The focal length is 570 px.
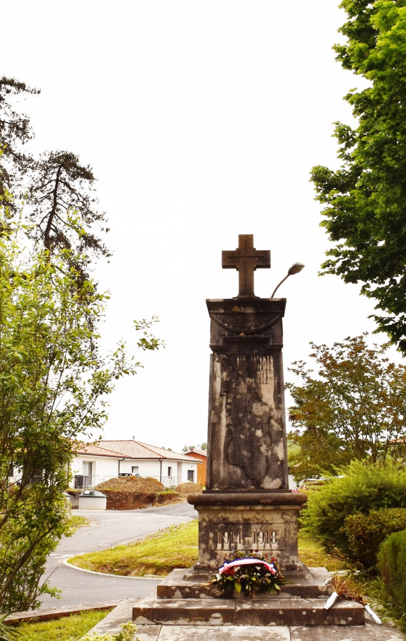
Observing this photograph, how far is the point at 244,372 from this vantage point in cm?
808

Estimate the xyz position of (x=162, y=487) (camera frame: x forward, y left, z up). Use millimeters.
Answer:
(43015, 3052, -12536)

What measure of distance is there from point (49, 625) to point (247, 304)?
496 cm

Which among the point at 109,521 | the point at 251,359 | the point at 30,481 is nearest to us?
the point at 30,481

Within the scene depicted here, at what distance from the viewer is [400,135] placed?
32.2 feet

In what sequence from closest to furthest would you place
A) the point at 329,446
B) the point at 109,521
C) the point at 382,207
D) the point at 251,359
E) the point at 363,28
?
the point at 251,359
the point at 382,207
the point at 363,28
the point at 329,446
the point at 109,521

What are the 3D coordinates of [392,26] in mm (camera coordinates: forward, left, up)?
(9594, -3194, 4945)

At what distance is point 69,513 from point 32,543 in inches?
37.1

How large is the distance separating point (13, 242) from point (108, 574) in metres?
9.42

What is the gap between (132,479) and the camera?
143ft

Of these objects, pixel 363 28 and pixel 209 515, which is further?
pixel 363 28

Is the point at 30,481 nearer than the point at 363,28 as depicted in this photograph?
Yes

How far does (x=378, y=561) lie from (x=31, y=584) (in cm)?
459

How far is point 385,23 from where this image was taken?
1003 centimetres

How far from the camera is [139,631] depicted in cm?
585

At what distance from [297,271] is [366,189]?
517 cm

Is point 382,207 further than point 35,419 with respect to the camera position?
Yes

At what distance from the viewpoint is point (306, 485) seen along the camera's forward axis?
1851 cm

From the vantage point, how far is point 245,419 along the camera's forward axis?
7.88 meters

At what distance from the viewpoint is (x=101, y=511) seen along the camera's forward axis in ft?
115

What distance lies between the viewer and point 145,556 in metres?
13.7

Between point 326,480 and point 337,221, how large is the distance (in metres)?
6.50

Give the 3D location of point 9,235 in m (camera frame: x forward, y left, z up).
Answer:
(6.77, 2.30, 1.01)
